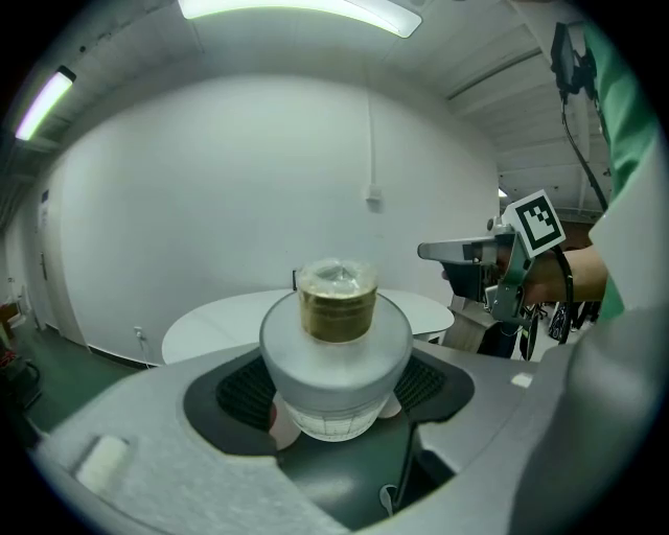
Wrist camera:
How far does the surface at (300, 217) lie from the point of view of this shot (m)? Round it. 0.87 meters from the camera.
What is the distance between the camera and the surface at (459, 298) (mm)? Somewhere near 1274 millimeters.
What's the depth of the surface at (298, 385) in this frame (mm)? Somewhere near 50 millimeters.
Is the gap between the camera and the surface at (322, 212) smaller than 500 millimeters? no
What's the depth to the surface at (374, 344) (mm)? The surface at (374, 344) sits about 61 millimeters away.
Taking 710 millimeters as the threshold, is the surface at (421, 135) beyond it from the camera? yes
